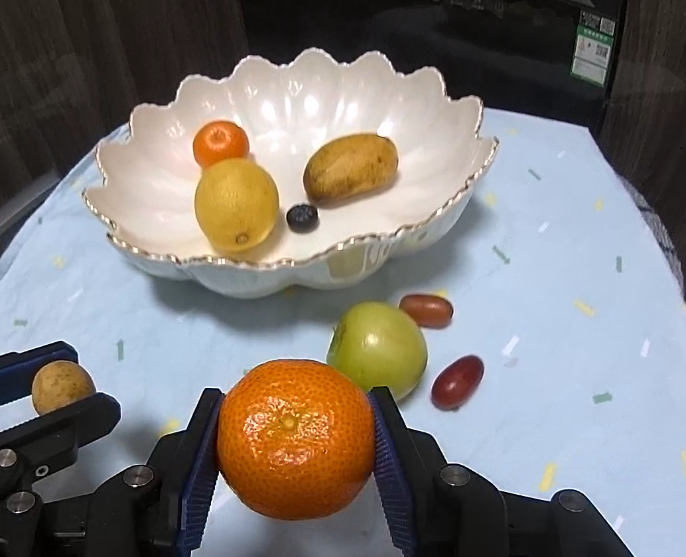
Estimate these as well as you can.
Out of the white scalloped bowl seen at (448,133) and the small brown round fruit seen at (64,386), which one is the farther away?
the white scalloped bowl

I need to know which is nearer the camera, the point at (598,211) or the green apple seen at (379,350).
the green apple seen at (379,350)

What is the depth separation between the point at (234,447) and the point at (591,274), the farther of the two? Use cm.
15.3 cm

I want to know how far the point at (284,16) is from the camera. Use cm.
56.2 cm

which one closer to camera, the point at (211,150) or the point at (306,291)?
the point at (306,291)

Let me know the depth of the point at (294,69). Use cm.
35.6 cm

